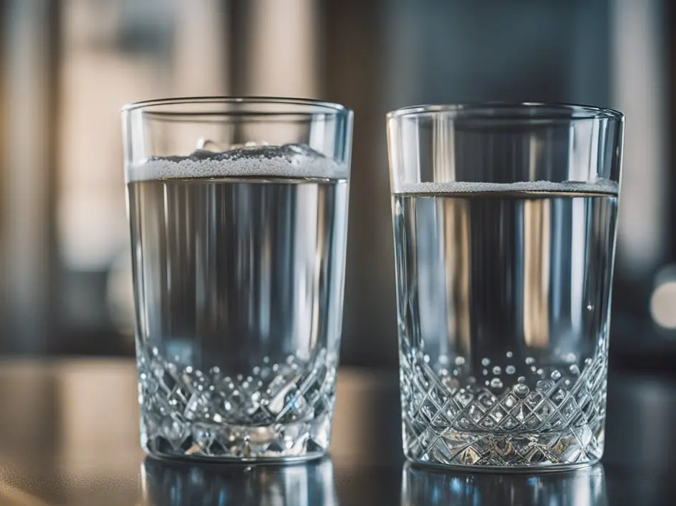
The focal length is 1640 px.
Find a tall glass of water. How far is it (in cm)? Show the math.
Pixel: (504, 281)
Edges: (501, 466), (504, 104)
Apparent size = sqrt((504 - 501)^2 + (466 - 104)^2) = 362 px
Physical size ≈ 12.5 cm
Distance = focal length * physical size / apparent size = 1640 * 12.5 / 362 = 56.6 cm
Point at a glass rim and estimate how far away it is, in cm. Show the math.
Pixel: (512, 111)
Edges: (389, 111), (622, 114)
Apparent size = sqrt((622 - 389)^2 + (114 - 111)^2) = 233 px
Physical size ≈ 7.9 cm
Distance = focal length * physical size / apparent size = 1640 * 7.9 / 233 = 55.6 cm
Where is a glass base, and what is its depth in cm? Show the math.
Pixel: (507, 449)
Edges: (405, 449), (602, 449)
Apparent size = 602 - 405 = 197 px
Physical size ≈ 6.8 cm
Distance = focal length * physical size / apparent size = 1640 * 6.8 / 197 = 56.6 cm
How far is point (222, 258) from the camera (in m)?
0.590
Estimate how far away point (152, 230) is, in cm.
59.9
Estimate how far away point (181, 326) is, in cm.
59.3
